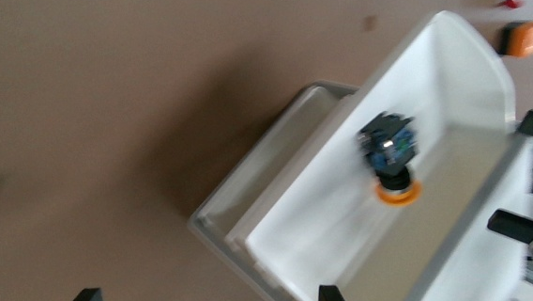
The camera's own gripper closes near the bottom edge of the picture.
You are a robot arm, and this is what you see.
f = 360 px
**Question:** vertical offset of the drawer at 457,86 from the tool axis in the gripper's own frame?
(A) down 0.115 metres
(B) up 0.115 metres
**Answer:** (B) up 0.115 metres

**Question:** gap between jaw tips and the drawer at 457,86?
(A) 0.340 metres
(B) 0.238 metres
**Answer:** (A) 0.340 metres

